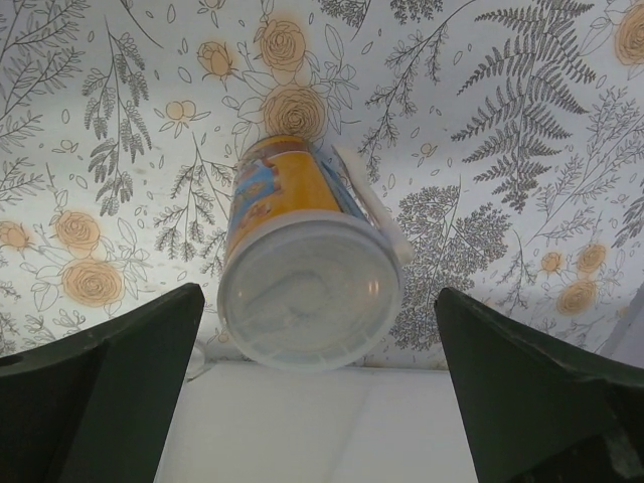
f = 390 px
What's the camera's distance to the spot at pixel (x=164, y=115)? approx. 23.2 cm
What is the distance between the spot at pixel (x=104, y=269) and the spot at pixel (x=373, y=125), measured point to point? approx. 20.9 cm
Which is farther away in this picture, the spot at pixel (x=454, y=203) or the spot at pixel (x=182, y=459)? the spot at pixel (x=454, y=203)
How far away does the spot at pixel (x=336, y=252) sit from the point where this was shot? approx. 12.9 cm
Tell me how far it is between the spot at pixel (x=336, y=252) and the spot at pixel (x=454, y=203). approx. 19.0 cm
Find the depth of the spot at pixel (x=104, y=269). approx. 27.0 cm
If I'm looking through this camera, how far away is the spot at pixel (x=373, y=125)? approx. 25.5 cm
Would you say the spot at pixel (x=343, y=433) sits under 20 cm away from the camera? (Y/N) N
